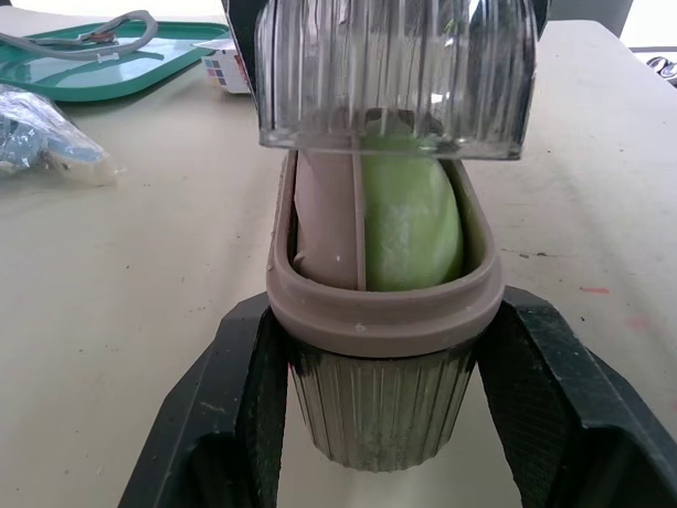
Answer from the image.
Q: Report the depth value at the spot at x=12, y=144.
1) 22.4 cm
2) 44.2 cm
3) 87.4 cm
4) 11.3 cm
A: 1
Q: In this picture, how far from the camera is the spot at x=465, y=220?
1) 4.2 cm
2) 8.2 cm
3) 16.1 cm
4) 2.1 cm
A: 2
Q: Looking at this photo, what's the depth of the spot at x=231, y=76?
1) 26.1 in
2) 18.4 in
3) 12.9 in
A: 3
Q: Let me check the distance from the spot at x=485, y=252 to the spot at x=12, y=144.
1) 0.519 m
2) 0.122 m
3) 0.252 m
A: 3
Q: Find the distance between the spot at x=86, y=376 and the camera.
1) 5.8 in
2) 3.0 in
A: 1
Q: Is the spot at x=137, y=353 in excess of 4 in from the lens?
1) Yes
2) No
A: 1
